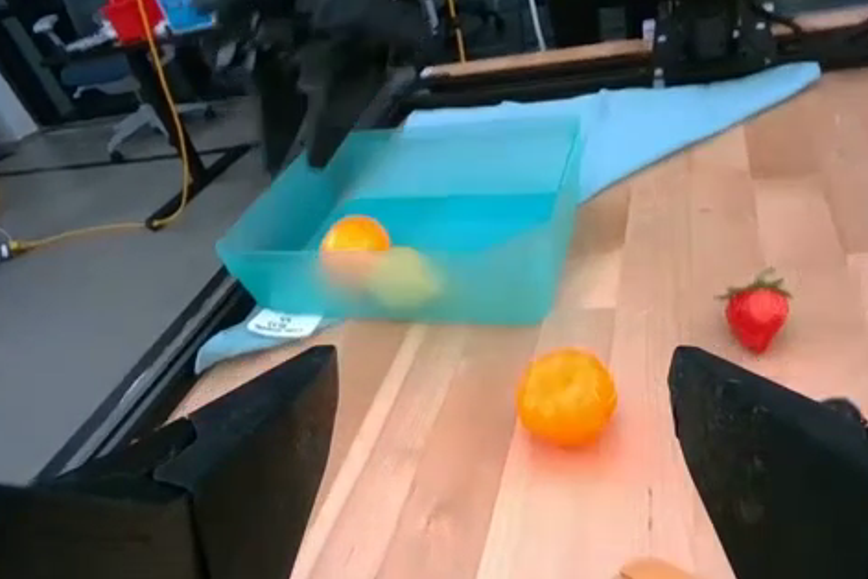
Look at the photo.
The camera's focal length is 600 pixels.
(1) More than 50 mm wide: is that true of the strawberry at pixel 756,303? Answer yes or no.
Solution: no
(2) The orange fruit at pixel 568,386 — how wide is it in reality? [millimeters]
Solution: 47 mm or so.
